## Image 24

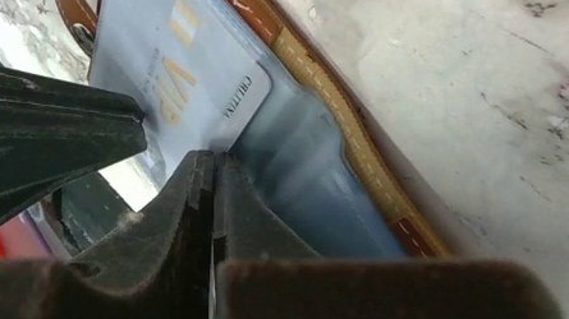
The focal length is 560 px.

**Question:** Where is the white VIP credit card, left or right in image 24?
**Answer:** Left

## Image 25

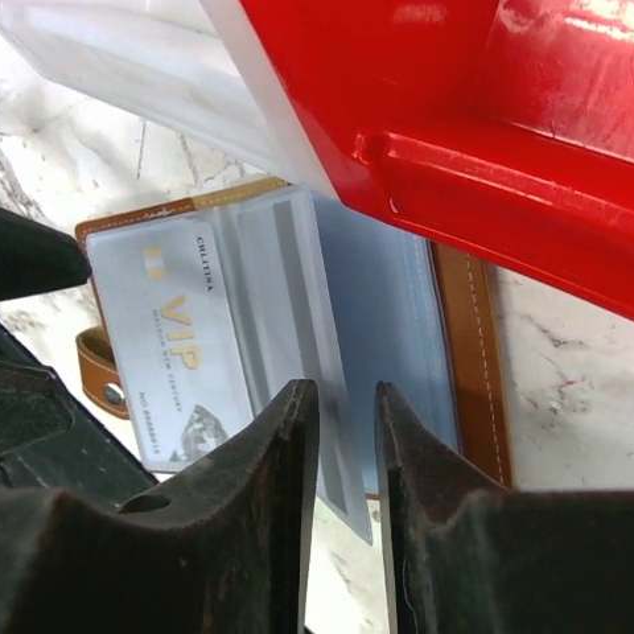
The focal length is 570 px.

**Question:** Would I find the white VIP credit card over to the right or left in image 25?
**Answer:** Left

